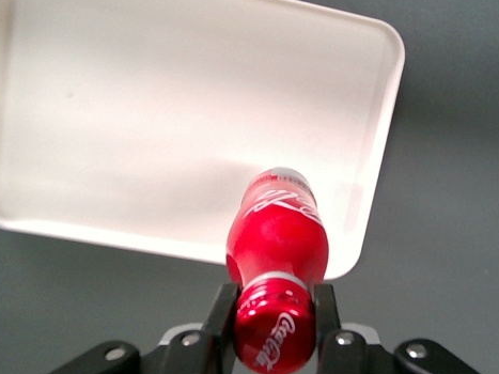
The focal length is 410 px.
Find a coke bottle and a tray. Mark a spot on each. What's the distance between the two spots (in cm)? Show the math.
Coke bottle: at (277, 240), depth ≈ 17.3 cm
Tray: at (144, 110), depth ≈ 40.4 cm
Gap in the image plane ≈ 16.5 cm
Depth gap = 40.4 − 17.3 = 23.1 cm
Total distance = √(gap in the image plane² + depth gap²) = √(16.5² + 23.1²) = 28.4 cm
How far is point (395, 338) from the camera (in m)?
0.47
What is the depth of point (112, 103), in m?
0.40
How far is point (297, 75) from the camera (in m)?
0.41
